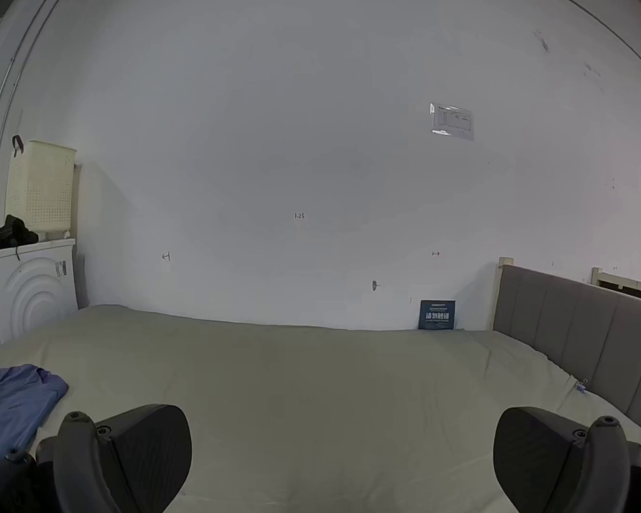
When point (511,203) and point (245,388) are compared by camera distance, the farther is point (511,203).
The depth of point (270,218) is 1.156 meters.
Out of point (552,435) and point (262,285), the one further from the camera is point (262,285).
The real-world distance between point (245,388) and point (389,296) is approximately 0.753 meters.
